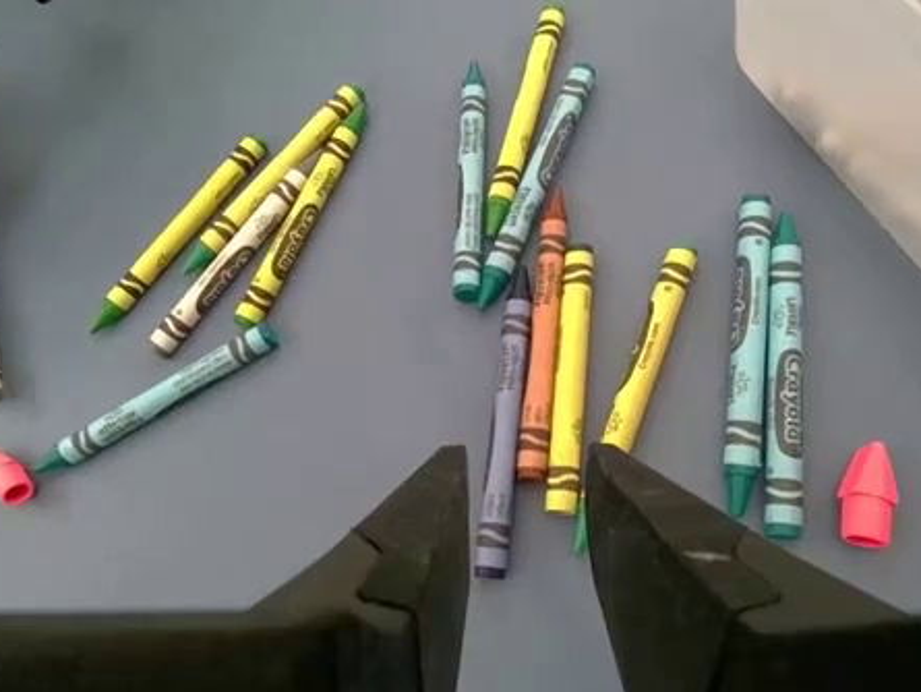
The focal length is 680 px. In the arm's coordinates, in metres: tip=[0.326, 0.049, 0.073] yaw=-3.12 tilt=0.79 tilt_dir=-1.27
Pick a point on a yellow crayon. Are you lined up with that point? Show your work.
Yellow crayon: at (578, 268)
Spot straight below the gripper: (583, 546)
Gap right in the picture ~ 0.005 m
Gap up in the picture ~ 0.078 m
Picture right, in the arm's axes = (cos(yaw), sin(yaw)) = (cos(-3.12), sin(-3.12)) = (-1.000, -0.022)
Picture up, in the arm's axes = (-sin(yaw), cos(yaw)) = (0.022, -1.000)
Move = gap right * picture right + gap up * picture up = 0.005 * (-1.000, -0.022) + 0.078 * (0.022, -1.000) = (-0.003, -0.078) m
Target = tip + move = (0.326, 0.049) + (-0.003, -0.078) = (0.323, -0.029) m
Length of the move = sqrt((-0.003)**2 + (-0.078)**2) = 0.078 m
Lined up (within 0.02 m)? 0.078 >= 0.02, so no
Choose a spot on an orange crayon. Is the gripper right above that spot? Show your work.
Orange crayon: at (537, 411)
Spot straight below the gripper: (583, 546)
Gap right in the picture ~ -0.010 m
Gap up in the picture ~ 0.035 m
Picture right, in the arm's axes = (cos(yaw), sin(yaw)) = (cos(-3.12), sin(-3.12)) = (-1.000, -0.022)
Picture up, in the arm's axes = (-sin(yaw), cos(yaw)) = (0.022, -1.000)
Move = gap right * picture right + gap up * picture up = -0.010 * (-1.000, -0.022) + 0.035 * (0.022, -1.000) = (0.011, -0.035) m
Target = tip + move = (0.326, 0.049) + (0.011, -0.035) = (0.337, 0.014) m
Length of the move = sqrt(0.011**2 + (-0.035)**2) = 0.037 m
Lined up (within 0.02 m)? 0.037 >= 0.02, so no
